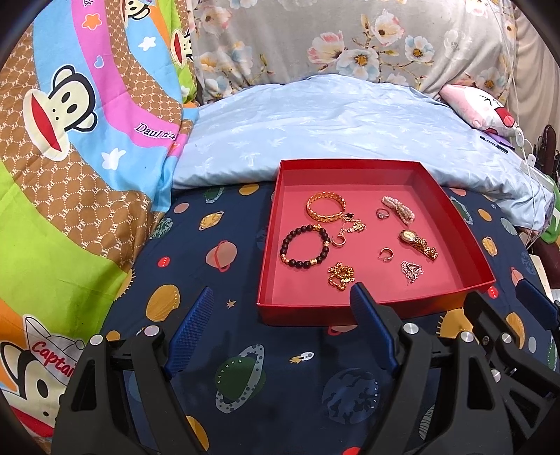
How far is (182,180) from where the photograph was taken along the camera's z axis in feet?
1.181

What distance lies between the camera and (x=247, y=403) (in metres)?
0.137

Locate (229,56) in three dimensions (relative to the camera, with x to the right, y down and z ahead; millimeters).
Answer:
(-245, -822, 775)

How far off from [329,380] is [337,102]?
76.8cm

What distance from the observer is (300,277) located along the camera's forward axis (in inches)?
8.97

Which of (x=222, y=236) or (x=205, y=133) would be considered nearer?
(x=222, y=236)

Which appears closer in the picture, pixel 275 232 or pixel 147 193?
pixel 275 232

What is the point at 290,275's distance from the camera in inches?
9.08

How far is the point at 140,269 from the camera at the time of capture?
0.261m

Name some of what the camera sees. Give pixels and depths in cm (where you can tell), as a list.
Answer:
- gold bangle (325, 207)
- pale blue pillow (332, 126): 45.9 cm
- gold watch (418, 243): 22.8 cm
- silver pendant (412, 271): 21.0 cm
- dark bead bracelet (304, 247)
- shallow red tray (307, 312): 16.0 cm

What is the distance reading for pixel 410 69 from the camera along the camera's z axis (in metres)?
0.702

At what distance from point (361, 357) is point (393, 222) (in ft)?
0.620

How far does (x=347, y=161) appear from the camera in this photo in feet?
1.032

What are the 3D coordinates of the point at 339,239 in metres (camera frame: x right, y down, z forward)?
(0.074, 0.015, 0.261)

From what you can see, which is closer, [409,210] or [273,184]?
[409,210]

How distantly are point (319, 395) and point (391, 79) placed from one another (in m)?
1.221

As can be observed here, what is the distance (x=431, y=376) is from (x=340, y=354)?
0.317ft

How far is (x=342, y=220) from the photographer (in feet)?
0.931
